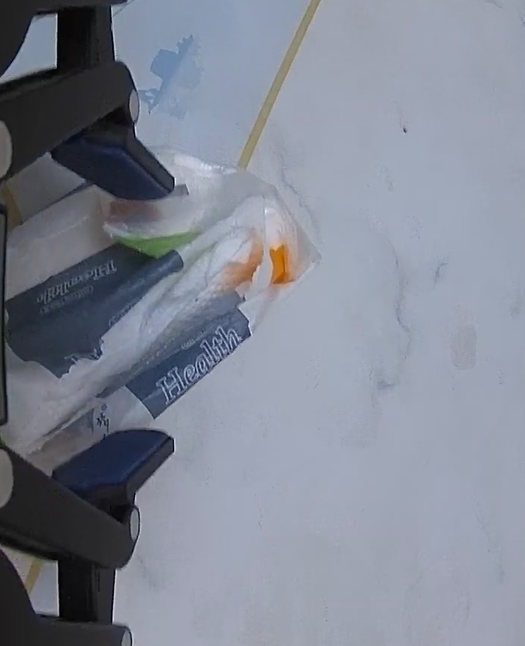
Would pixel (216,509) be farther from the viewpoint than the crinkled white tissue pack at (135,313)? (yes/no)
yes
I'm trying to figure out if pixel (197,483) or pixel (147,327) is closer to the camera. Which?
pixel (147,327)
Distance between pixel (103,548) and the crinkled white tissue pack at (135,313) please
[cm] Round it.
5
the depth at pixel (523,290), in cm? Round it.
27
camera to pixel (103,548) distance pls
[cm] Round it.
8
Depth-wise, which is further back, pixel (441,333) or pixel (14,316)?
pixel (441,333)
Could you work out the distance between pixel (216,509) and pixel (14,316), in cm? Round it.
11
